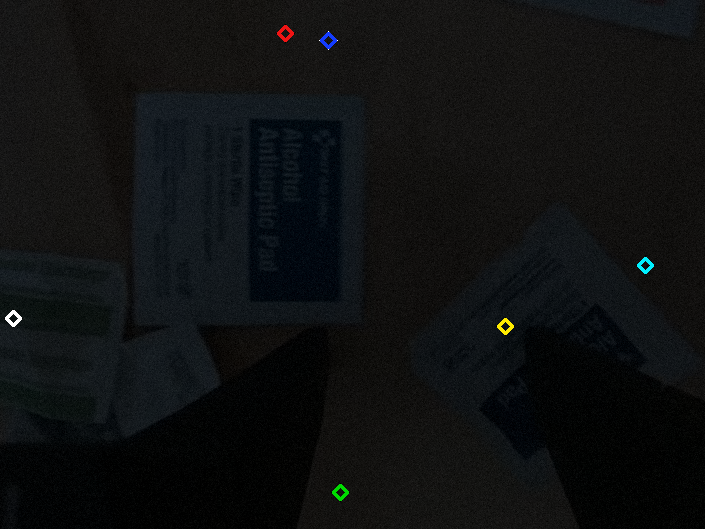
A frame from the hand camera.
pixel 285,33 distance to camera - 101mm
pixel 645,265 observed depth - 102mm
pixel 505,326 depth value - 105mm
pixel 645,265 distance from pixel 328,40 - 85mm
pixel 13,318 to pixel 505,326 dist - 111mm
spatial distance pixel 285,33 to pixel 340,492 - 104mm
